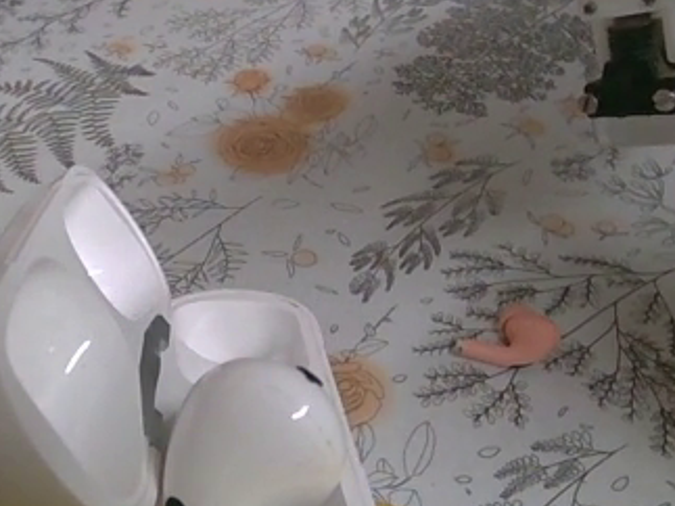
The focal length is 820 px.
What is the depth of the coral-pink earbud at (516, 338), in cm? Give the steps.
Real span ~ 2.4 cm
Opposite edges: (487, 362), (546, 316)
Span in pixels = sqrt((546 - 487)**2 + (362 - 316)**2) = 75 px
Depth = focal length * real span / span in pixels = 820 * 2.4 / 75 = 26.2 cm
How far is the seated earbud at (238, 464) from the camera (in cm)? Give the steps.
Real span ~ 1.5 cm
Opposite edges: (166, 464), (345, 464)
Span in pixels = 345 - 166 = 179 px
Depth = focal length * real span / span in pixels = 820 * 1.5 / 179 = 6.9 cm
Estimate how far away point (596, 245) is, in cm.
30.8
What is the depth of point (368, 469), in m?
0.242
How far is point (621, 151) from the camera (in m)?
0.351
